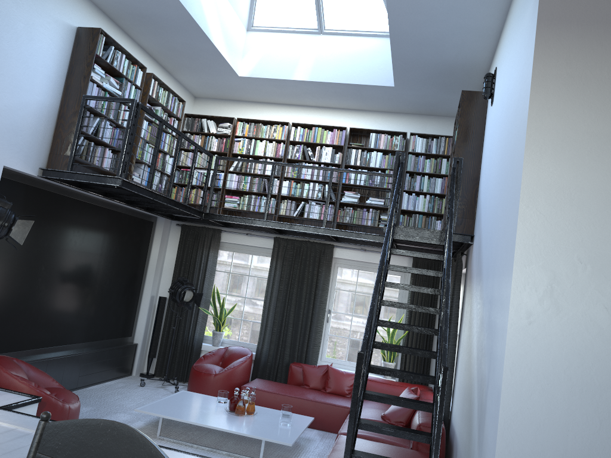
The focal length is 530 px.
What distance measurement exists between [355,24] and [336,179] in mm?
2184

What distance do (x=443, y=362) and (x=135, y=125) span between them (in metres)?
3.82

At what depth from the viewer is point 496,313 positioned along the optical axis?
3.47m

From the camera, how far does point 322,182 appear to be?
26.1 feet

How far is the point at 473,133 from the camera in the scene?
584 cm

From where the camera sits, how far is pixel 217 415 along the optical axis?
5.62 m

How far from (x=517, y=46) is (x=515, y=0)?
2.26 feet

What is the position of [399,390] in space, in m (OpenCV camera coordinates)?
(1.25, 2.44, 7.04)

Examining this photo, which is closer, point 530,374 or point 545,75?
point 530,374

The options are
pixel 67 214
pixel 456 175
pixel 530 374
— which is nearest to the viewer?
pixel 530 374

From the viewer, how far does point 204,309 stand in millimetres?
7925

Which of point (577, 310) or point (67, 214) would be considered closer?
point (577, 310)

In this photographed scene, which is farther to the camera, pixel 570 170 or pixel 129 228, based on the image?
pixel 129 228

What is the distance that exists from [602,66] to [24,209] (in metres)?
5.36

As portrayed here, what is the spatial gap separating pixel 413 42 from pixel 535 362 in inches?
154

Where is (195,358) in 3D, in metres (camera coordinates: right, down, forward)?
(-1.66, 2.27, 7.98)

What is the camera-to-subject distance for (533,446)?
289cm

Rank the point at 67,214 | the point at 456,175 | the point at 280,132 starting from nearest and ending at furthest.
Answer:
the point at 456,175, the point at 67,214, the point at 280,132

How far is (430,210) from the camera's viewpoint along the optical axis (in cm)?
751

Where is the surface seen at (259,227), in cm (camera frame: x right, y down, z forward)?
(-71, 31, 820)

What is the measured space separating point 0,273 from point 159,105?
120 inches

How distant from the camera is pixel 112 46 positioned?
610 centimetres

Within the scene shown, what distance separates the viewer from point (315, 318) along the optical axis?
304 inches
